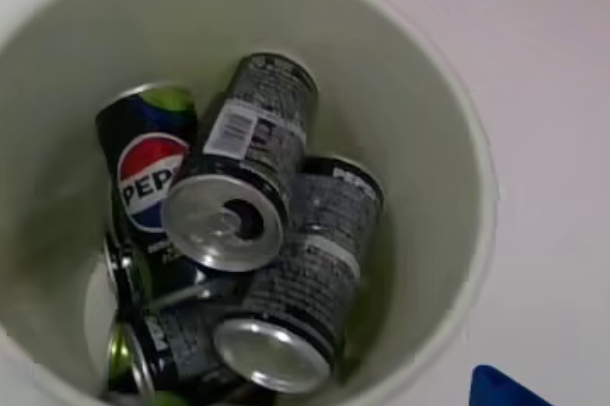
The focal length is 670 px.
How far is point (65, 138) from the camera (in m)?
0.330
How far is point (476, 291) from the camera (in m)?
0.234
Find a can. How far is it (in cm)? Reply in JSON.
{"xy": [233, 194], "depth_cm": 27.1}
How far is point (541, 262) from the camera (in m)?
0.486
